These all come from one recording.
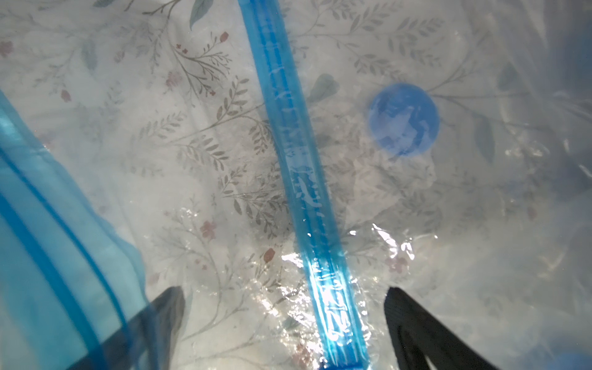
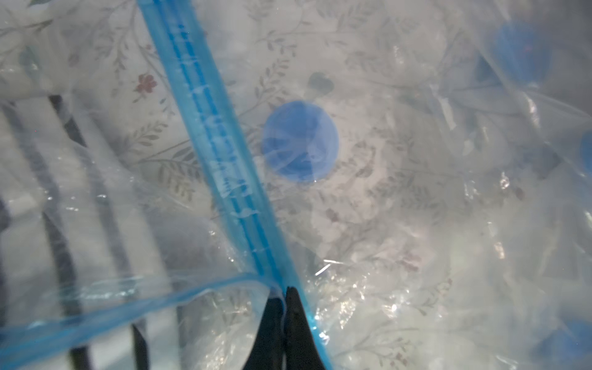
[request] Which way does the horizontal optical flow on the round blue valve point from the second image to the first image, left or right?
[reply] right
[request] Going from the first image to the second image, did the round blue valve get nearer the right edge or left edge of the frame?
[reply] left edge
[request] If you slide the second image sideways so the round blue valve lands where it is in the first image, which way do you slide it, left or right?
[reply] right
